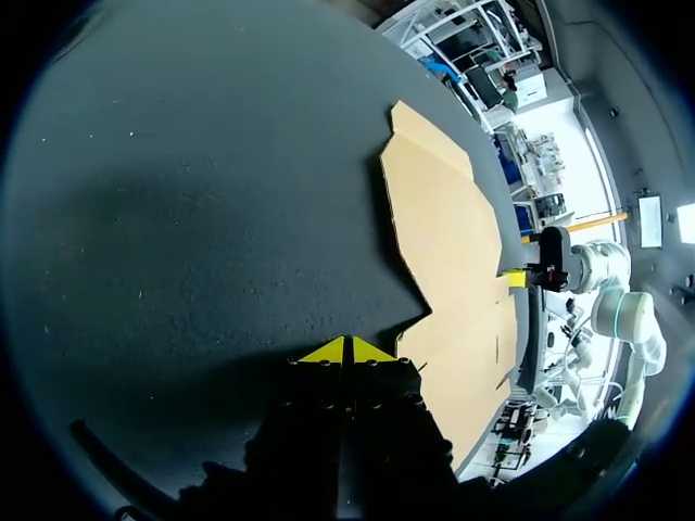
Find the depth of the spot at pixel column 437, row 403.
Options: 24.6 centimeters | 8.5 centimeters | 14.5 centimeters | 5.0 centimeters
14.5 centimeters
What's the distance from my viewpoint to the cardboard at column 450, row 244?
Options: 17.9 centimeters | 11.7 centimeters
17.9 centimeters
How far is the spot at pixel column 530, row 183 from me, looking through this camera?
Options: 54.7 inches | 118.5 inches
118.5 inches
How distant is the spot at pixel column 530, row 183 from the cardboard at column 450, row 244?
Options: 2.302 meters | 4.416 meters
4.416 meters
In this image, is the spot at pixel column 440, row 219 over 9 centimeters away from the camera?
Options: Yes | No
Yes
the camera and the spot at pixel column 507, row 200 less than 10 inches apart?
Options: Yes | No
No
